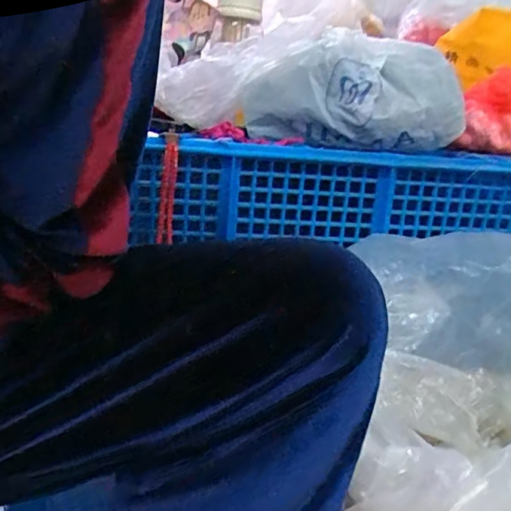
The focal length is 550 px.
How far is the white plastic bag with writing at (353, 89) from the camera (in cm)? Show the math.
Endpoints: (243, 85), (464, 108)
Real span ≈ 24.4 cm
Span in the image = √((464 − 243)² + (108 − 85)²) = 222 px
Depth = focal length × real span / span in the image = 550 × 24.4 / 222 = 60.5 cm
